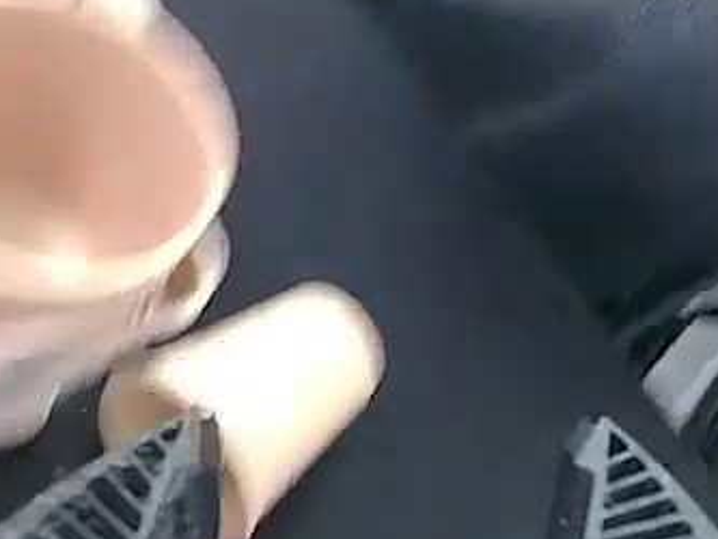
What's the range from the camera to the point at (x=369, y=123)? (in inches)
18.5
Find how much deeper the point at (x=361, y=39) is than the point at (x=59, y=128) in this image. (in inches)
8.6
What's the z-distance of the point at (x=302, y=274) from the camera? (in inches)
16.8
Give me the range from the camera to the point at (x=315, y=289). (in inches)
16.9
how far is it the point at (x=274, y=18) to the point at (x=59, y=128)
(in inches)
8.5
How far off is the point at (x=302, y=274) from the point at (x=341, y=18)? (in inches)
5.4
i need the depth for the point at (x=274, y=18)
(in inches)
18.1
